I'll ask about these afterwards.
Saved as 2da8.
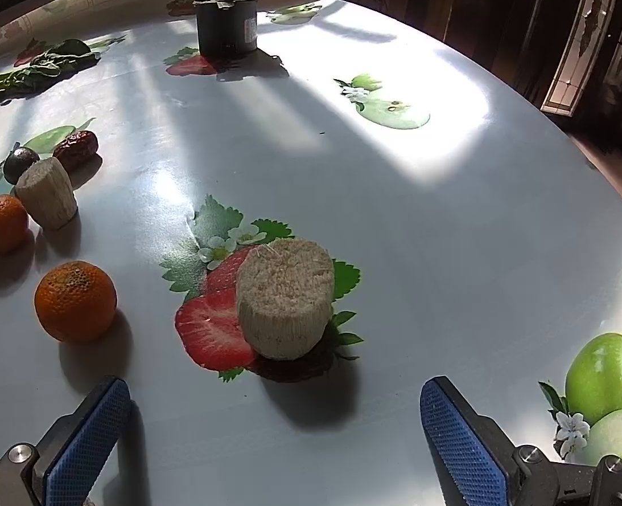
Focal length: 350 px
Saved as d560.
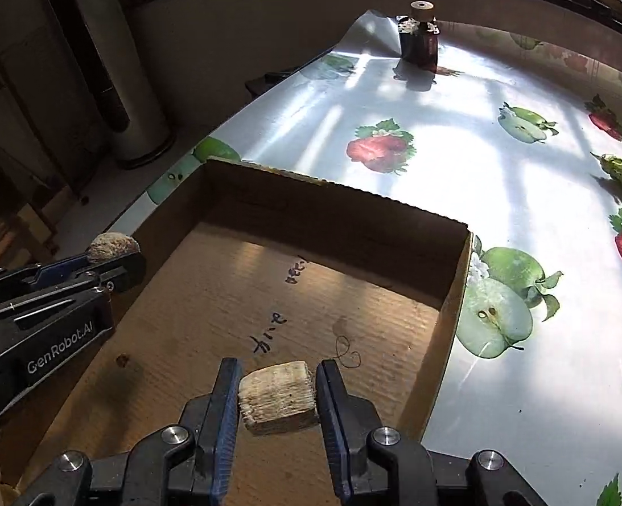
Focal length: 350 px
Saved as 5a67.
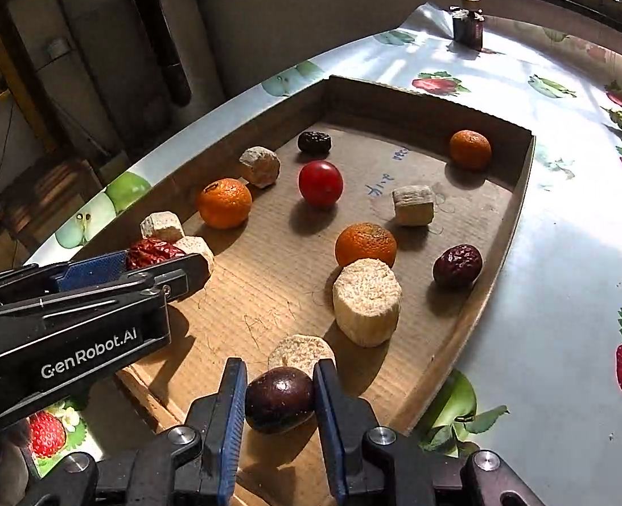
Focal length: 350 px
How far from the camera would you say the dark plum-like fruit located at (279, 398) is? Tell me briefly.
The camera is 0.104 m from the dark plum-like fruit located at (279, 398).
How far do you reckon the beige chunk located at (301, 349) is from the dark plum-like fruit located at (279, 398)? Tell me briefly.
0.033 m or so.
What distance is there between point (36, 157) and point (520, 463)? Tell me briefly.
My estimate is 2.145 m.
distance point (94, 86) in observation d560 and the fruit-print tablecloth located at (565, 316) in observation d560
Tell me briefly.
They're about 1.887 m apart.
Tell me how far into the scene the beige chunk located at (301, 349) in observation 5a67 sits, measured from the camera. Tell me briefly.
Looks like 0.135 m.
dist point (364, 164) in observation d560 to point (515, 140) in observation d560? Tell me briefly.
Around 0.176 m, point to point.
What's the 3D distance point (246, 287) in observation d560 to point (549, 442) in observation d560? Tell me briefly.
Roughly 0.214 m in a straight line.
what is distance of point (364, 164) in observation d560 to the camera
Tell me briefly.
About 0.301 m.
